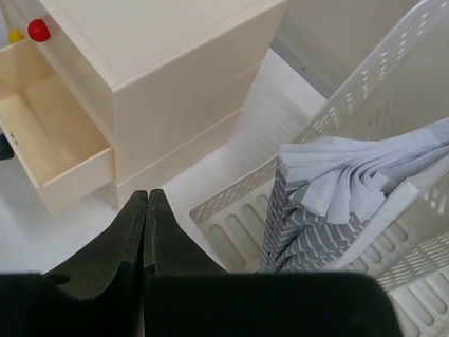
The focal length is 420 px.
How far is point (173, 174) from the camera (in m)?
0.498
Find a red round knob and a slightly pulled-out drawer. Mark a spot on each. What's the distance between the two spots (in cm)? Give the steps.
Red round knob: pixel (37, 31), depth ~ 34.1 cm
Slightly pulled-out drawer: pixel (64, 153), depth ~ 42.3 cm
Difference in the image plane ~ 10.2 cm
Depth difference = 42.3 - 34.1 = 8.2 cm
Total distance = sqrt(difference in the image plane**2 + depth difference**2) = sqrt(10.2**2 + 8.2**2) = 13.1 cm
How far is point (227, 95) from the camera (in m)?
0.408
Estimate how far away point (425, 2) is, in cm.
29.7
